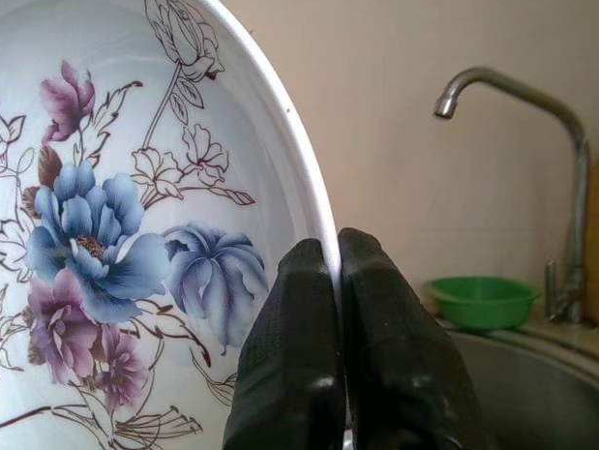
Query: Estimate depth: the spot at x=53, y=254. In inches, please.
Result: 5.7 in
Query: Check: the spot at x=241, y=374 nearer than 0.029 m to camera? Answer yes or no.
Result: no
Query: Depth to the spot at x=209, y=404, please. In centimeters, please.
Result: 12.5 cm
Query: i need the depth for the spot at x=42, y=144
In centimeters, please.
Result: 14.5 cm
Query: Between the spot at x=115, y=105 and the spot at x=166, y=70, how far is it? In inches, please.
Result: 1.0 in
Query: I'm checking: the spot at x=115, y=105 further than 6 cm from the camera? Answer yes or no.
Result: yes
